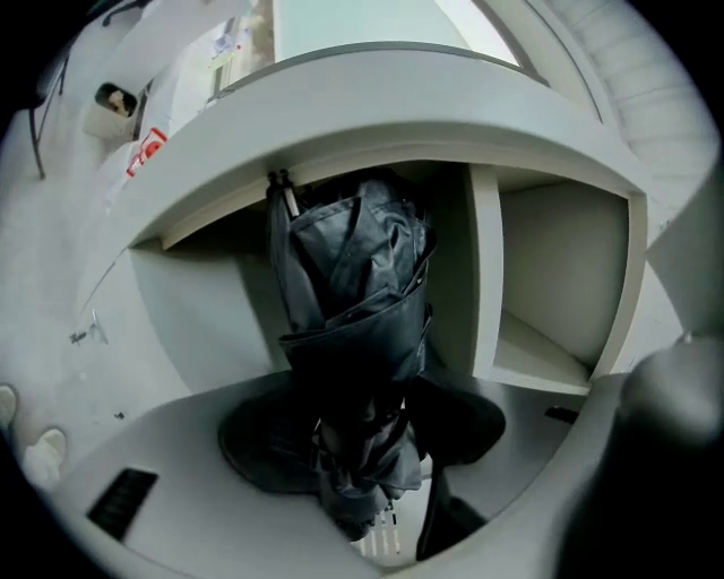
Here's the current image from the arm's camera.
**Question:** Can you tell how far the folded dark grey umbrella @ column 354, row 296 is from the camera, in mm?
**Answer:** approx. 65 millimeters

**Question:** Estimate the camera's range to the point at column 480, row 308. (Unit: mm)
**Answer:** approx. 110 millimeters

**Question:** Looking at this photo, is the point at column 490, row 317 or the point at column 394, row 283 farther from where the picture was taken?
**Answer:** the point at column 490, row 317

**Question:** What is the Euclidean distance between the folded dark grey umbrella @ column 354, row 296 and the point at column 492, row 336, in mm?
**Answer:** approx. 125 millimeters

**Question:** how far away is the point at column 480, row 308 from the point at column 341, row 344
(Unit: mm)
**Answer:** approx. 105 millimeters

